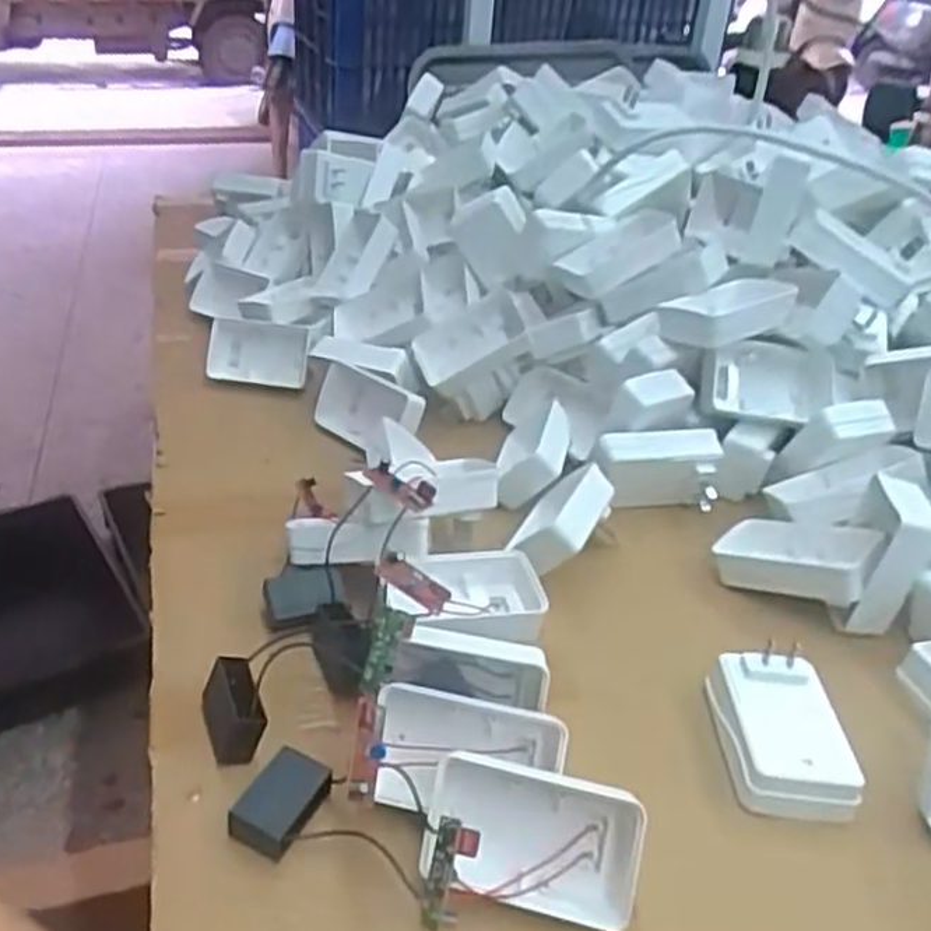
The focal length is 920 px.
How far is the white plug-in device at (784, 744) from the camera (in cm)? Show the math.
Opposite edges: (767, 643), (821, 821)
Physical span ≈ 9.6 cm
Span in the image = √((821 - 767)² + (821 - 643)²) = 186 px
Depth = focal length · physical span / span in the image = 920 · 9.6 / 186 = 47.5 cm
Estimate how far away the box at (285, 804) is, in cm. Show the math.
Opposite edges: (312, 758), (246, 846)
Physical span ≈ 5.2 cm
Span in the image = √((312 - 246)² + (846 - 758)²) = 110 px
Depth = focal length · physical span / span in the image = 920 · 5.2 / 110 = 43.5 cm
